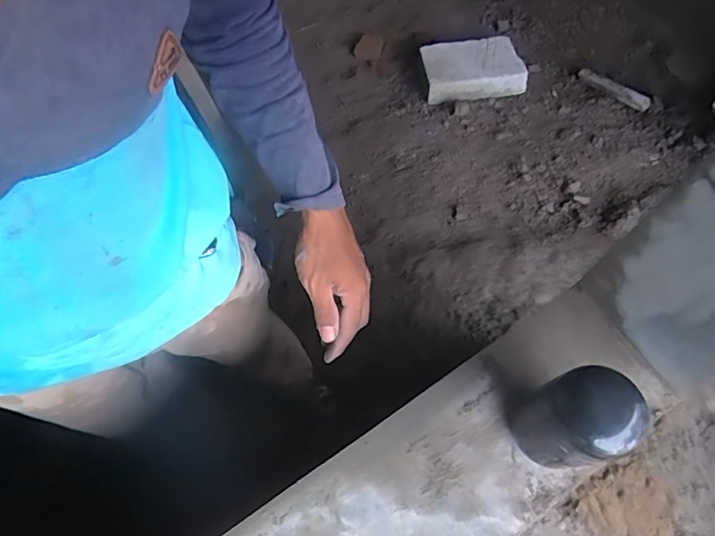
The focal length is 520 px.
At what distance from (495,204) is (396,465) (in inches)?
47.98

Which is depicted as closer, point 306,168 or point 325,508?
point 325,508

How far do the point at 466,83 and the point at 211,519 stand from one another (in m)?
1.430

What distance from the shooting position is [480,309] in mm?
1343

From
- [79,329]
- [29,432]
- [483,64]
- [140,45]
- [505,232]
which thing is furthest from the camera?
[483,64]

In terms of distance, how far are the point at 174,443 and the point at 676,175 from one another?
1.433 m

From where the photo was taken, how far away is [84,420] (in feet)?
2.211

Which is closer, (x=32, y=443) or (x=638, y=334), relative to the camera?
(x=638, y=334)

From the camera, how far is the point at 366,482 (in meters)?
0.453

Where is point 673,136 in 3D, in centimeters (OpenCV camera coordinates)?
(93.0, -38.6, 151.4)

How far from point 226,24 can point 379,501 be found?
0.432 meters

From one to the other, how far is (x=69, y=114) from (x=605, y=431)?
1.208 feet

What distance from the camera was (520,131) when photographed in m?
1.654

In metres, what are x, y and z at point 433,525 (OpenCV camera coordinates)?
(0.065, 0.220, 0.440)

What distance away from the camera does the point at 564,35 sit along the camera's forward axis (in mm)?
1747

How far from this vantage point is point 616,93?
1.607 meters

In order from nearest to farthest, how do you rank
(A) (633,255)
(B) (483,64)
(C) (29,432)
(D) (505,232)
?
(A) (633,255) → (C) (29,432) → (D) (505,232) → (B) (483,64)

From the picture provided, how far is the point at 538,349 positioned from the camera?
1.637 ft

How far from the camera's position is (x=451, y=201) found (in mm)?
1546

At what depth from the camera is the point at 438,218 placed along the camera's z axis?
5.014ft

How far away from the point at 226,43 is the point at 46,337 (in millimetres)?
286

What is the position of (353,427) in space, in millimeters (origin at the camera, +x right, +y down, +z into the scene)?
(-10, 402, 1298)

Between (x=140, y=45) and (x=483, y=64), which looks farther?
(x=483, y=64)
